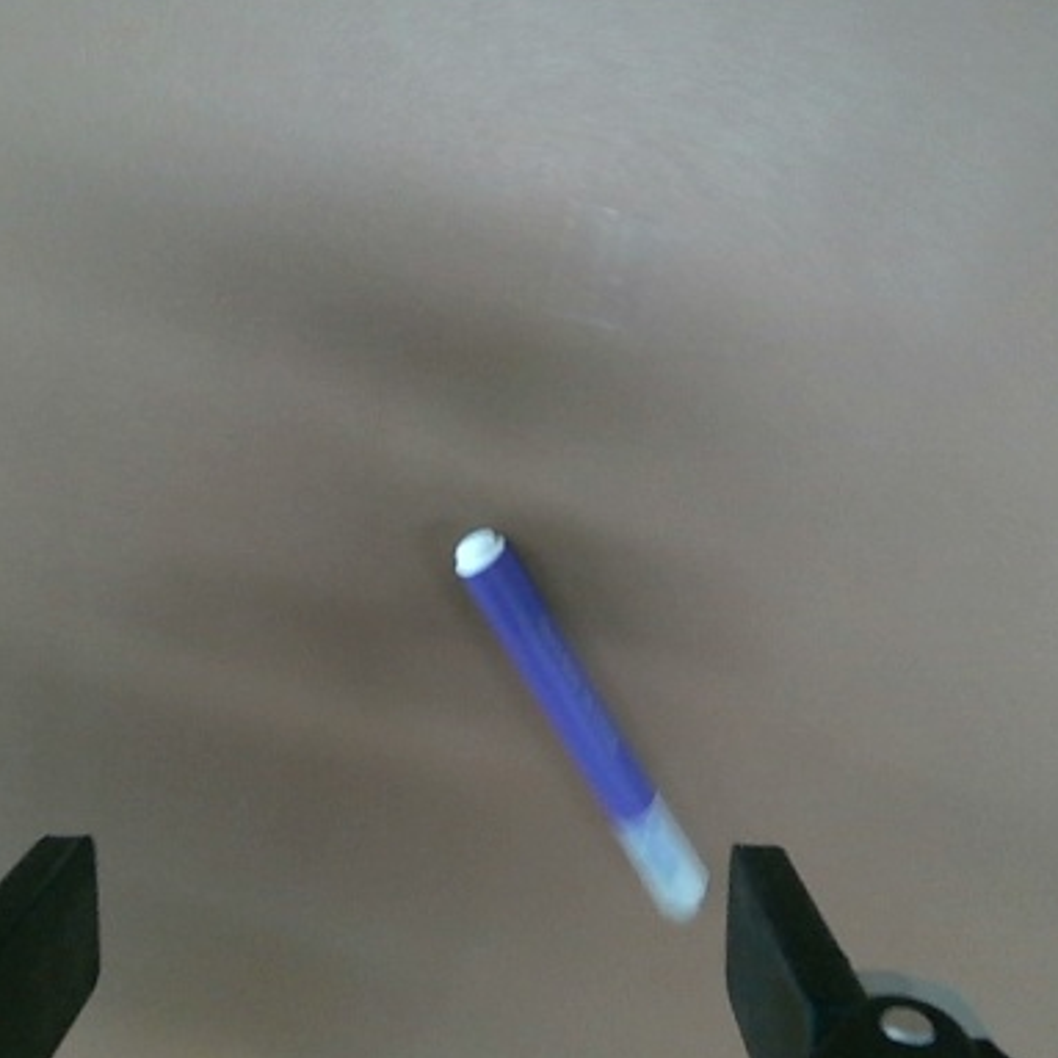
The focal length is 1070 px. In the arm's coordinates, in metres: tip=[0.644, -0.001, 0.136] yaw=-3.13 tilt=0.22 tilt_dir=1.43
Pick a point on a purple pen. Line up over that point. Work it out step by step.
Purple pen: pixel (669, 866)
Where the gripper would land: (462, 534)
Offset right in the image ≈ 0.062 m
Offset up in the image ≈ -0.109 m
Image right, in the arm's axes = (cos(yaw), sin(yaw)) = (cos(-3.13), sin(-3.13)) = (-1.000, -0.012)
Image up, in the arm's axes = (-sin(yaw), cos(yaw)) = (0.012, -1.000)
Move = offset right × image right + offset up × image up = 0.062 × (-1.000, -0.012) + (-0.109) × (0.012, -1.000) = (-0.063, 0.108) m
New position = tip + move = (0.644, -0.001) + (-0.063, 0.108) = (0.581, 0.107) m
Length of the move = √((-0.063)² + 0.108²) = 0.125 m
Lined up before moving (within 0.02 m)? 0.125 ≥ 0.02, so no
